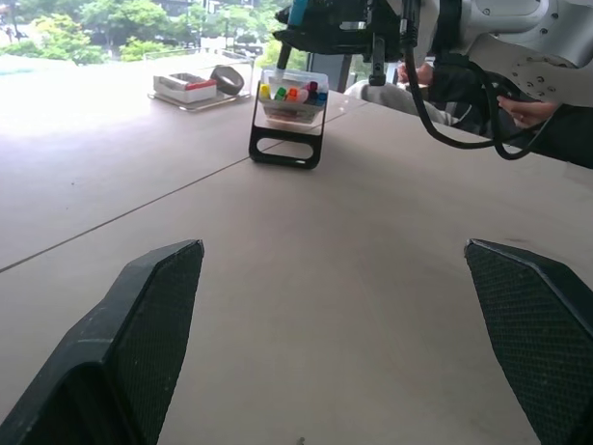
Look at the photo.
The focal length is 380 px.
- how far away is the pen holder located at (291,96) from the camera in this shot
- 0.391 metres.
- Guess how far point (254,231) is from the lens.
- 0.309 metres.
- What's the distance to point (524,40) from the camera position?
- 0.314 metres.
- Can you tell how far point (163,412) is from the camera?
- 0.073 metres.
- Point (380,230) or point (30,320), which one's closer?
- Point (30,320).
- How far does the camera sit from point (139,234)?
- 0.285 metres.
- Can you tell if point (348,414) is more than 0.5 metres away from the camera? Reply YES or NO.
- NO.
